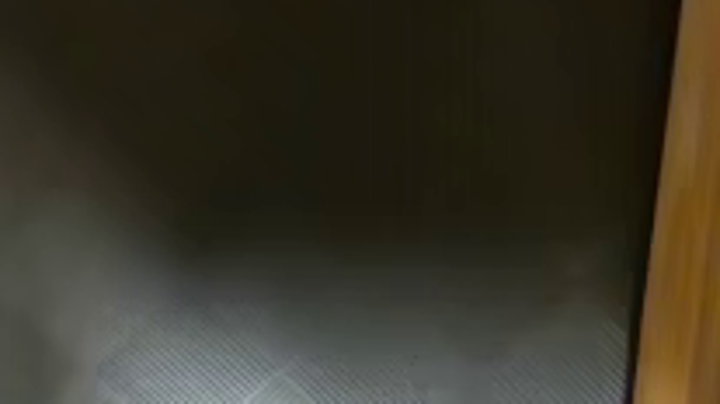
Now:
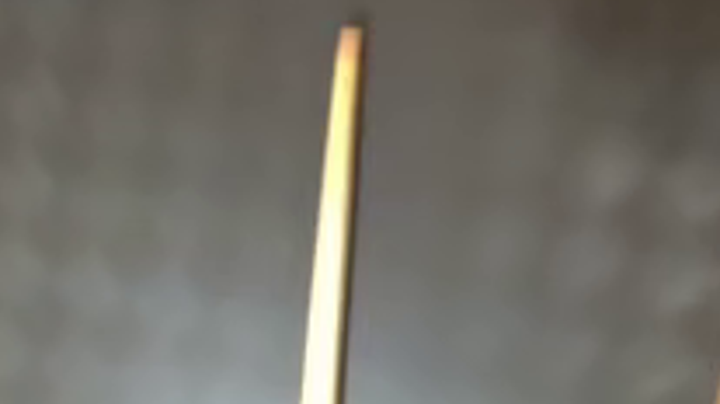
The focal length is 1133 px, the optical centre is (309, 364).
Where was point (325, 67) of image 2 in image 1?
out of view
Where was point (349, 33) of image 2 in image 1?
out of view
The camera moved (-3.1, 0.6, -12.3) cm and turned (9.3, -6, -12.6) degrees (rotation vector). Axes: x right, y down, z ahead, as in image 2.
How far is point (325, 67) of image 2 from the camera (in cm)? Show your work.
Match in image 1: out of view, so can't triangulate
Depth by eye ≈ 22.1 cm
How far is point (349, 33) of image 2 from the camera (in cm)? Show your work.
Match in image 1: out of view, so can't triangulate
Depth by eye ≈ 21.9 cm
